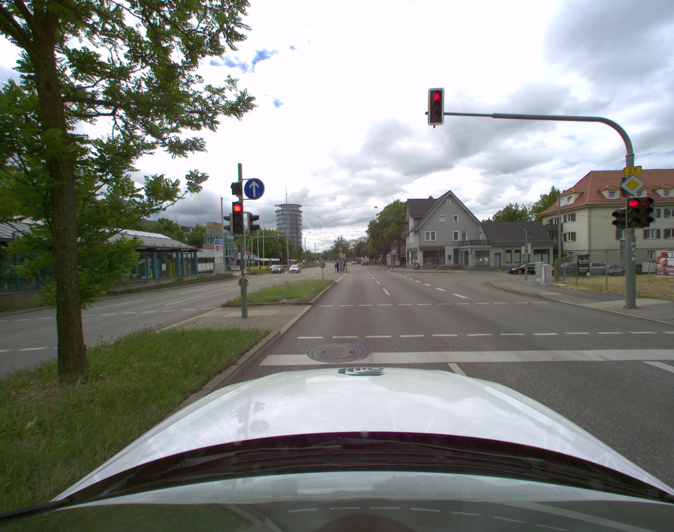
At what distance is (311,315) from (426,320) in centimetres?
327

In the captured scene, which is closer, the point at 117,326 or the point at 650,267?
the point at 117,326

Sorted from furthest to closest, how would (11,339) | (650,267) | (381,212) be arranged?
(381,212) → (650,267) → (11,339)

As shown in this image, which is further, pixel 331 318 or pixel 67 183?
pixel 331 318

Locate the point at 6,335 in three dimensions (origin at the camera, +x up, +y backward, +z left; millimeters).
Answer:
(-1733, -7749, 8264)

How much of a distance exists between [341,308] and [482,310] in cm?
439

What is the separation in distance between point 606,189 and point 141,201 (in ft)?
176

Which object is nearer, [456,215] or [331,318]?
[331,318]

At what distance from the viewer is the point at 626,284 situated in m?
11.8

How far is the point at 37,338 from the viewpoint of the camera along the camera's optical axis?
7.06 m

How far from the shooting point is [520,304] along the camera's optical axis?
9.24 m

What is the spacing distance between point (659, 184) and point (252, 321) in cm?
5912

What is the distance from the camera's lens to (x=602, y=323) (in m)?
6.32

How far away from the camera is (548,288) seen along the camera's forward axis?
12603mm

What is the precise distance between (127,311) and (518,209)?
178 feet

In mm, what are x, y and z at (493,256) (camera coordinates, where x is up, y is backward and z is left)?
(1295, -37941, -22125)

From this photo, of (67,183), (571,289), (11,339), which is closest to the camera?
(67,183)

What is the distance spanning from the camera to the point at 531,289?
1275 cm

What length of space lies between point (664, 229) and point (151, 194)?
58.3 m

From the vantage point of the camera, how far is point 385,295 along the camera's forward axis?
1233cm

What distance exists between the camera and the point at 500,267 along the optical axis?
38217 millimetres

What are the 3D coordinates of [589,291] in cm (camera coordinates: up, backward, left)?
(-104, -1081, -1040)

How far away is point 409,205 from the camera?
46.9 metres
